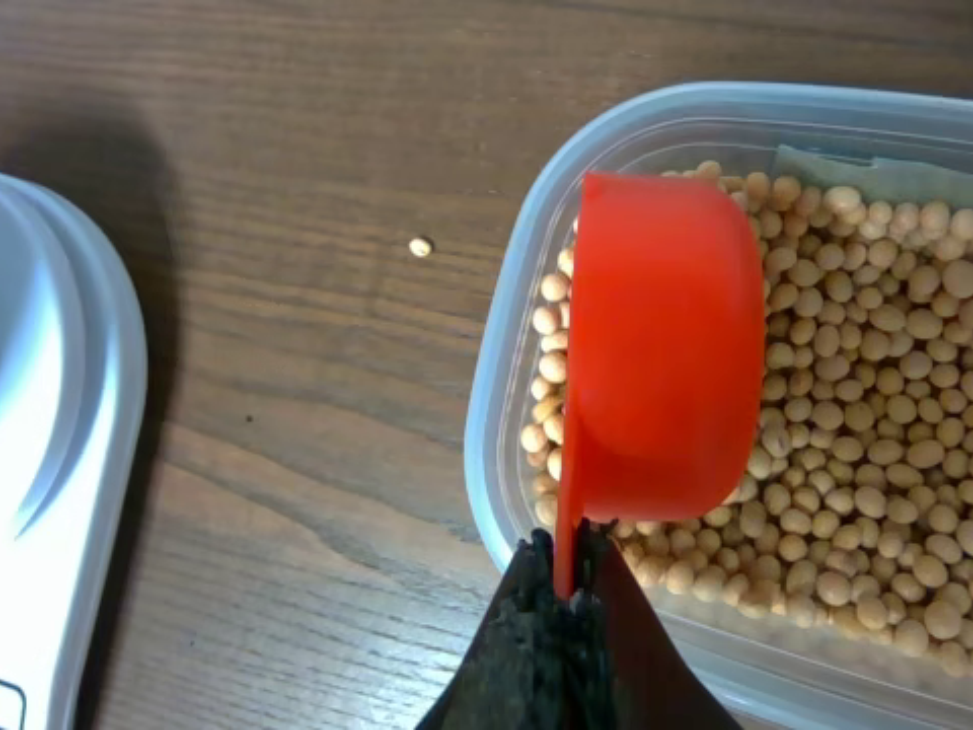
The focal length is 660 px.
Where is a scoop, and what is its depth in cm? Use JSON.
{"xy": [667, 303], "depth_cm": 9.3}
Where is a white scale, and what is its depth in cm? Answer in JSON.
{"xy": [29, 406], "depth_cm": 19.8}
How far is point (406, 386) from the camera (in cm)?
21.5
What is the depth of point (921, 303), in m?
0.141
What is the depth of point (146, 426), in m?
0.233
